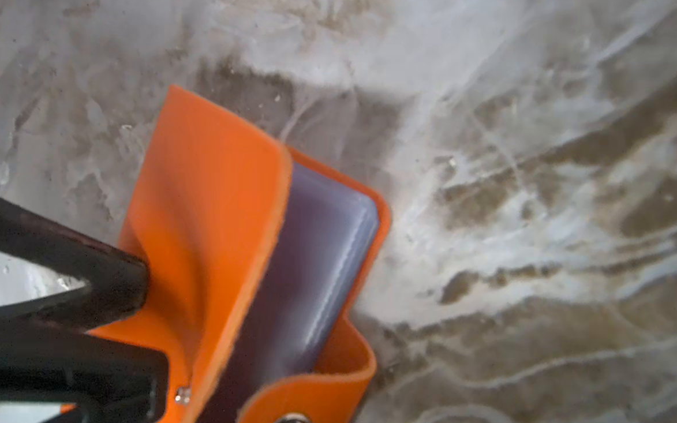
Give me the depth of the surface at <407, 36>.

around 101 mm

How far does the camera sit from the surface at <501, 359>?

around 88 mm

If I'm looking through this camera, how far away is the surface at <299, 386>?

around 78 mm

